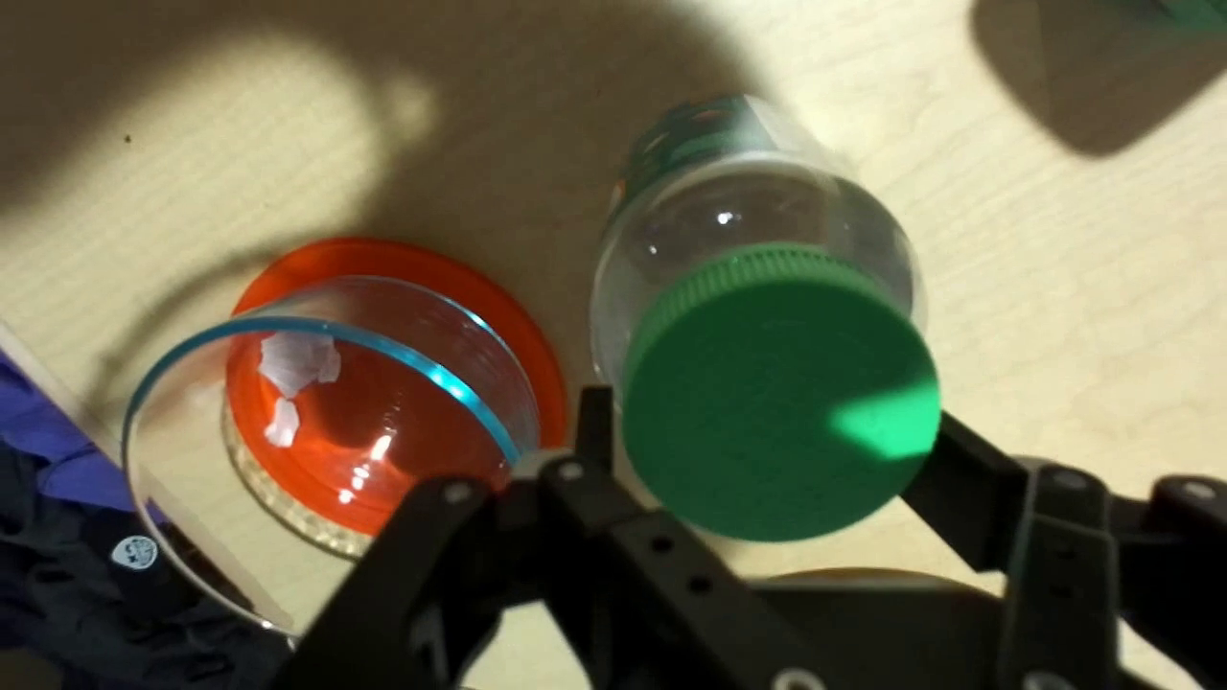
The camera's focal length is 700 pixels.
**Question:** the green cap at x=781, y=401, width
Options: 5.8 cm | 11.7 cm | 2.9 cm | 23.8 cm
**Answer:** 5.8 cm

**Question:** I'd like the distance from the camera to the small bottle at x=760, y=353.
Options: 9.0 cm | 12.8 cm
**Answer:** 12.8 cm

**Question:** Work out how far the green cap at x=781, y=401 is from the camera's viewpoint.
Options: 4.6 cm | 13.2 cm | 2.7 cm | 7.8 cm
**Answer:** 13.2 cm

